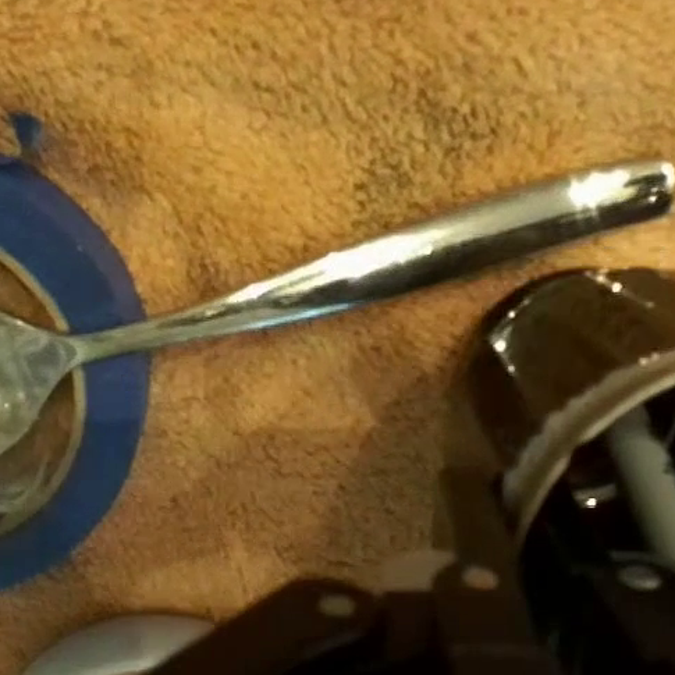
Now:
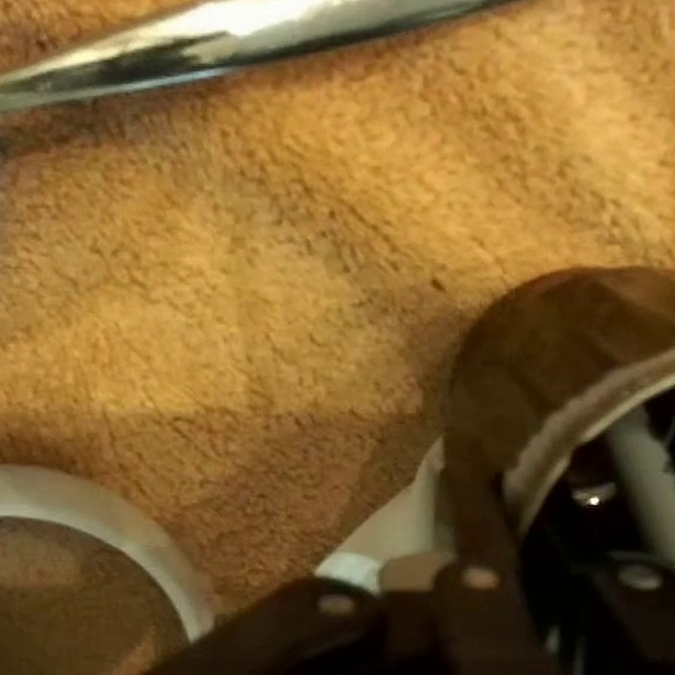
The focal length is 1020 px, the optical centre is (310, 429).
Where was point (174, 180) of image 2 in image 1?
[308, 372]
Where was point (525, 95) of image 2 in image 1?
hidden
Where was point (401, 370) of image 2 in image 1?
hidden
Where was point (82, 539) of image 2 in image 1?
out of view
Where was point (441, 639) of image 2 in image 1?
on the gripper
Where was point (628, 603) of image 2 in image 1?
on the gripper
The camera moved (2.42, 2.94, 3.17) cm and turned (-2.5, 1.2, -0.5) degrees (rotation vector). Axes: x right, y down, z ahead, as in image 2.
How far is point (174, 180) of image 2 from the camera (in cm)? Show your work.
Match in image 1: (308, 372)
Lens distortion: small
Corrected for the turn = (308, 372) rotated by (2.5, -1.2, 0.5) degrees = (287, 327)
Disparity in y = 327 - 180 = 147 px
Pixels from centre = 327 - 429 = -102 px
Depth = (focal length × move down - pixels from centre × move ahead) / disparity = (1020 × 2.94 - (-102) × 3.17) / 147 = (2998.8 - (-323.34)) / 147 = 3322.14 / 147 = 22.6 cm
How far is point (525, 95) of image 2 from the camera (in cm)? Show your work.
Match in image 1: hidden, so can't triangulate
Depth by eye ≈ 22.1 cm
